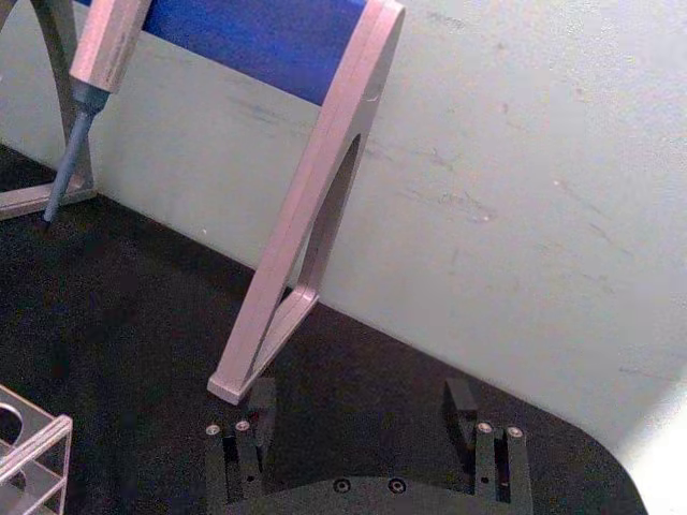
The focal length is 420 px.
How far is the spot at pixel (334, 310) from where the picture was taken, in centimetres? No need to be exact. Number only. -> 44
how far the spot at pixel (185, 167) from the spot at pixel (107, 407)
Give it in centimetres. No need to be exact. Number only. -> 27
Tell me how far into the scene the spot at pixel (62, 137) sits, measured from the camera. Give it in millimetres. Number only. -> 487
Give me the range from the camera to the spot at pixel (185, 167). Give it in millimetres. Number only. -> 452
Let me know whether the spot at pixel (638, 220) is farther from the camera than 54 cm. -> nope
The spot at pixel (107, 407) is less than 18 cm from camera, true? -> nope
